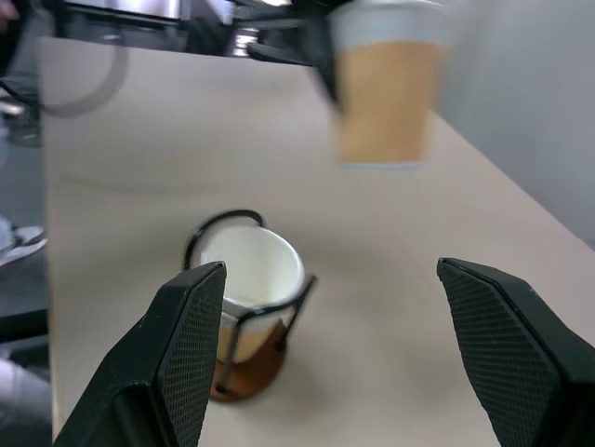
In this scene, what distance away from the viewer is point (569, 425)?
0.060 m

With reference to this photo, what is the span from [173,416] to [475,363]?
0.067 meters

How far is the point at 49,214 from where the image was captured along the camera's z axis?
0.384 metres

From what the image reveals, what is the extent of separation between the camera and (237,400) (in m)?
0.298

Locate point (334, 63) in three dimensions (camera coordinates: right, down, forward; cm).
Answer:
(2.3, -8.8, 20.3)

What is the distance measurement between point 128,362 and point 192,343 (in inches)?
0.59

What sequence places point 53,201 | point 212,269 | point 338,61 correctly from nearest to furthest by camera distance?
1. point 212,269
2. point 338,61
3. point 53,201

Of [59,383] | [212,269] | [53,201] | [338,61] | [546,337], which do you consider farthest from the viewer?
[53,201]

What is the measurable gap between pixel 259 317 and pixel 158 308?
180mm

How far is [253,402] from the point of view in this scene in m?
0.302

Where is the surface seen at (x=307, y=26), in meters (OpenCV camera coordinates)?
(0.008, -0.113, 0.210)

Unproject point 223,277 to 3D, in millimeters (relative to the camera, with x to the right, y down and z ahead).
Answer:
(-20, 16, 105)

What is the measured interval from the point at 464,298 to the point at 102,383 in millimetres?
80

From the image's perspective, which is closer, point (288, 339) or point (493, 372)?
point (493, 372)

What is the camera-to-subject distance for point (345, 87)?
0.202 metres

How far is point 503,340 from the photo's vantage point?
0.073m

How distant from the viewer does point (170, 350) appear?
64mm

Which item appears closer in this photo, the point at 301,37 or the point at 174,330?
the point at 174,330

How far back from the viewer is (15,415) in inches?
18.20

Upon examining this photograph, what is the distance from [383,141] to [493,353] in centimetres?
14.6

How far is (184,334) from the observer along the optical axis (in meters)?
0.070

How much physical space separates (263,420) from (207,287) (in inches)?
9.85
